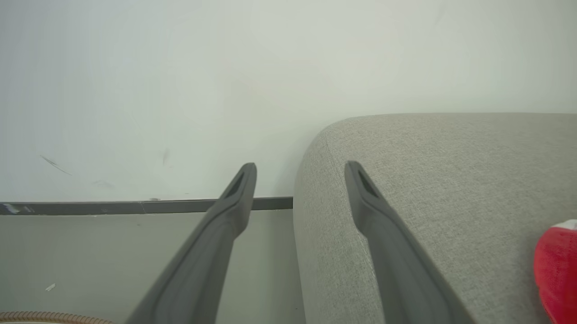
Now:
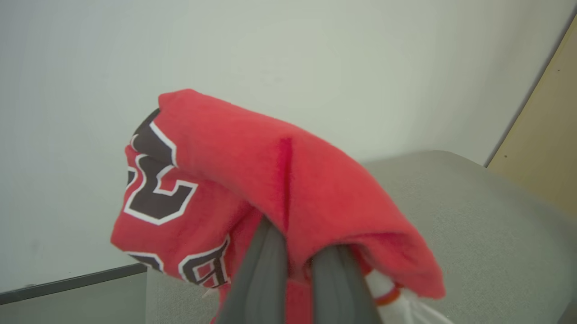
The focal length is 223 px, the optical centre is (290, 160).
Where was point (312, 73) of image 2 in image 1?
out of view
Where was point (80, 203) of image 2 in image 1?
[210, 141]
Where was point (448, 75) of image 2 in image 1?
out of view
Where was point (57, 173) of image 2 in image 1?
[195, 99]
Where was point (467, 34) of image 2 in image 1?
out of view
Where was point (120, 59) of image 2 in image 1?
out of view
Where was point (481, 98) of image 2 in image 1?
out of view
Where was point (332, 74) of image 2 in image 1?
out of view
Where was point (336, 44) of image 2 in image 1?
out of view
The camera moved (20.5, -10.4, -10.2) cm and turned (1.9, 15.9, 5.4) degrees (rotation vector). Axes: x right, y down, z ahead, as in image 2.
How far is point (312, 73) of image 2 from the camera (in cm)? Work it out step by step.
In image 1: out of view, so can't triangulate
Estimated depth ~ 49.9 cm
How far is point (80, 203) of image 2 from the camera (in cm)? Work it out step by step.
In image 1: (210, 141)
Lens distortion: too large to triangulate
Estimated depth ~ 50.4 cm
